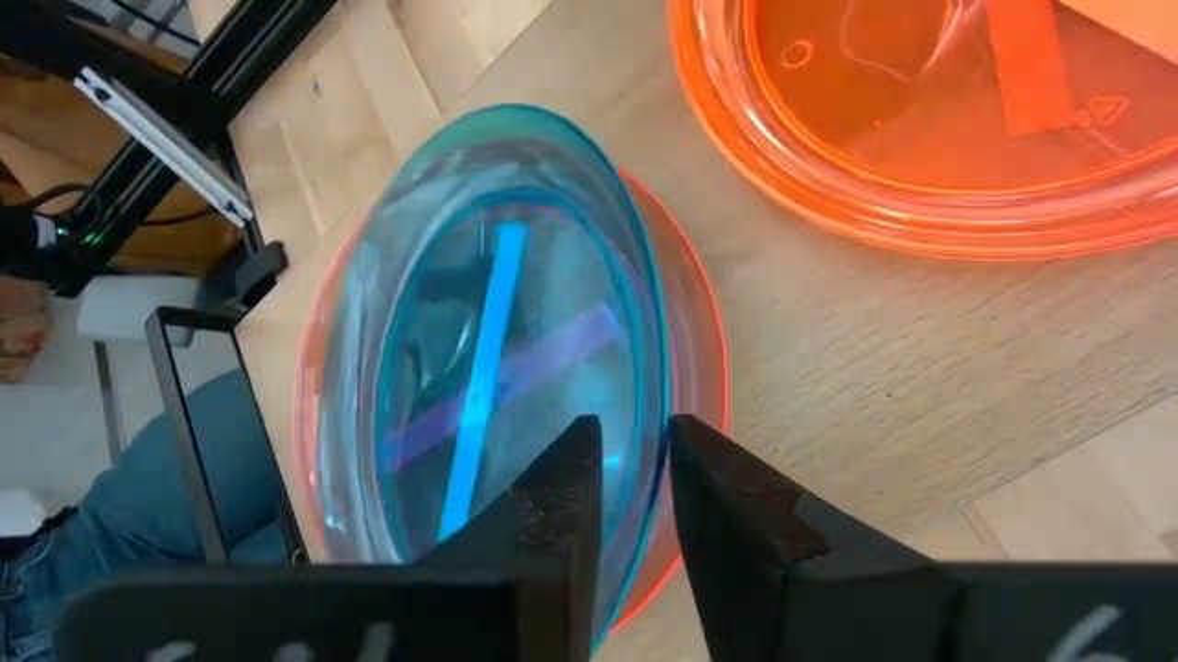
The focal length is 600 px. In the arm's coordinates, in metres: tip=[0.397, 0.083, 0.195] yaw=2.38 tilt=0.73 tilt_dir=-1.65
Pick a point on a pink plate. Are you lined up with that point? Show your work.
Pink plate: pixel (696, 368)
Where the gripper would land, going straight down: (729, 439)
Error right in the picture ≈ -0.005 m
Error up in the picture ≈ 0.019 m
Picture right, in the arm's axes = (cos(yaw), sin(yaw)) = (cos(2.38), sin(2.38)) = (-0.724, 0.690)
Picture up, in the arm's axes = (-sin(yaw), cos(yaw)) = (-0.690, -0.724)
Move = error right × picture right + error up × picture up = -0.005 × (-0.724, 0.690) + 0.019 × (-0.690, -0.724) = (-0.009, -0.017) m
Target = tip + move = (0.397, 0.083) + (-0.009, -0.017) = (0.388, 0.066) m
Length of the move = √((-0.009)² + (-0.017)²) = 0.019 m
Lined up (within 0.02 m)? 0.019 < 0.02, so yes
